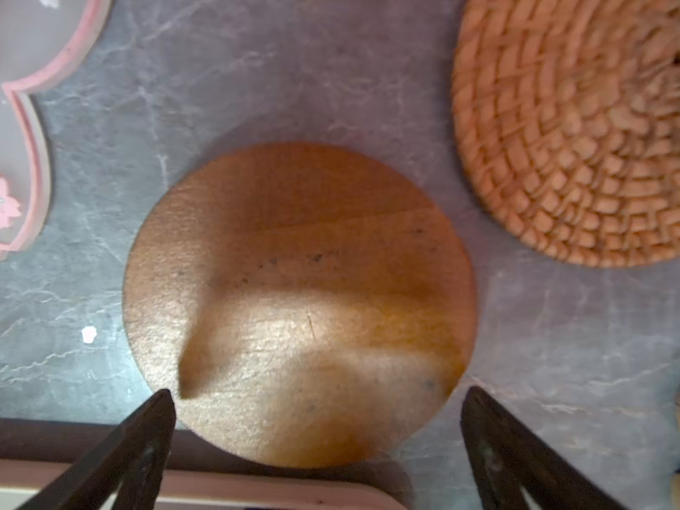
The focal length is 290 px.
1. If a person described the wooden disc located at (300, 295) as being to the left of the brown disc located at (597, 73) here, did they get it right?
yes
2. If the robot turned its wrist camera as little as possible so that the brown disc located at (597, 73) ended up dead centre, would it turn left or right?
right
